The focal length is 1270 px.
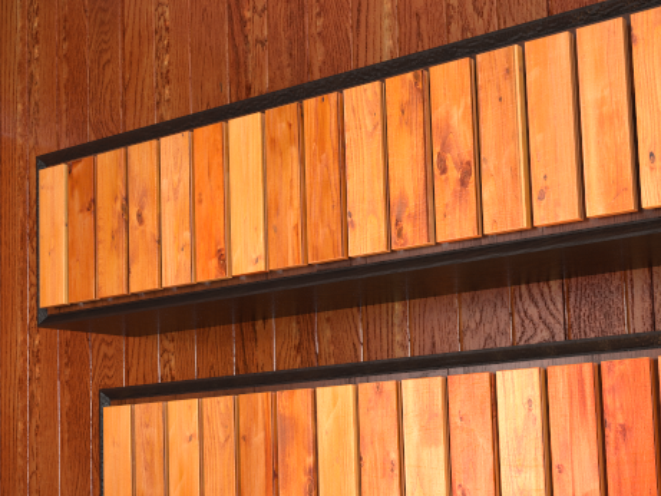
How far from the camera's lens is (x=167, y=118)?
309cm

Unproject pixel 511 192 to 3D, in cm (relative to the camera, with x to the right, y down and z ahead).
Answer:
(30, -9, 211)

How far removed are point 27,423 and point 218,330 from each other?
0.69 meters

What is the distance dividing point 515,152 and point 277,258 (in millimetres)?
528

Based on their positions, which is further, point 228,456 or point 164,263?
point 164,263

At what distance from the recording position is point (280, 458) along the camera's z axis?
233 centimetres

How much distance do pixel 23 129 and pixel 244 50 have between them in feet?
2.56

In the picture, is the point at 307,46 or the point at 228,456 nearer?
the point at 228,456

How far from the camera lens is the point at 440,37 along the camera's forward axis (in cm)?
263

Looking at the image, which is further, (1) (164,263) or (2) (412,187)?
(1) (164,263)

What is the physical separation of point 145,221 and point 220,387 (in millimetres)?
394

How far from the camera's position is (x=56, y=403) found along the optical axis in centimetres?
320

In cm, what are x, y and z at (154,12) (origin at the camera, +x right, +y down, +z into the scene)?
(-43, -57, 316)

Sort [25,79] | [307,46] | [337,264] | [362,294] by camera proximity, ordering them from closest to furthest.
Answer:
[337,264] < [362,294] < [307,46] < [25,79]

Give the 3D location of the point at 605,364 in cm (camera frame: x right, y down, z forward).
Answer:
(43, 18, 196)

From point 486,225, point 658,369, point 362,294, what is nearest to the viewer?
point 658,369

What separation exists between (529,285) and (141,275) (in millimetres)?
793

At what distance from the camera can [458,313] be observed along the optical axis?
2515 millimetres

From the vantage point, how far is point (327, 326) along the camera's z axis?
2.71m

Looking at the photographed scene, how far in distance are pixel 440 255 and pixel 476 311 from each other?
31cm

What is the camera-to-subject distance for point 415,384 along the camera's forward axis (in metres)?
2.17

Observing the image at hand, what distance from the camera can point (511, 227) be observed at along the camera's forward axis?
6.89ft

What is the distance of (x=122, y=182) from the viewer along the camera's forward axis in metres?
2.69
